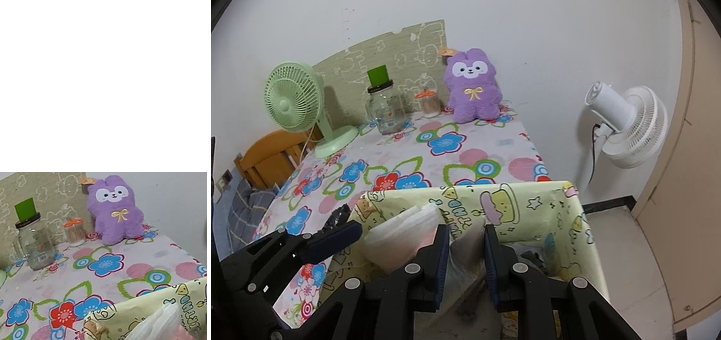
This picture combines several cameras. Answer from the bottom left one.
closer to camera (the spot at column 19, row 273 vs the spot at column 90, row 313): spot at column 90, row 313
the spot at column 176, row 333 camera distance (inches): 5.1
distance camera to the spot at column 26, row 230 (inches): 17.2
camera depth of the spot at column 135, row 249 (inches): 17.3
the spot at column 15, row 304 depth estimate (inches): 14.9
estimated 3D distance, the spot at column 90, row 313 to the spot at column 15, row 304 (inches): 12.1
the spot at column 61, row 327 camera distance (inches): 11.0
